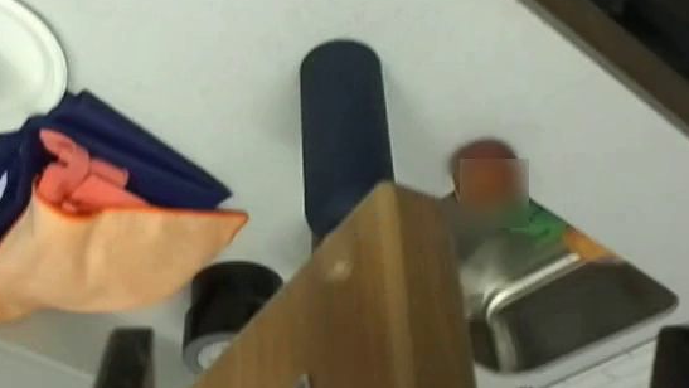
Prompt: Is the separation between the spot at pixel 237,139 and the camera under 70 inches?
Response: yes

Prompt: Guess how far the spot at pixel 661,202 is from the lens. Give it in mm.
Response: 1017 millimetres

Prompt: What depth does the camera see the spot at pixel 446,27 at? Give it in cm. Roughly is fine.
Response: 82 centimetres

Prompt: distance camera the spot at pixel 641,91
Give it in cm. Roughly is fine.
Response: 90 centimetres

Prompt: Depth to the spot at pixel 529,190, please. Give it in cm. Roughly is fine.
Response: 99 centimetres

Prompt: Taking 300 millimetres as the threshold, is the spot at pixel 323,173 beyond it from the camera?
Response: yes

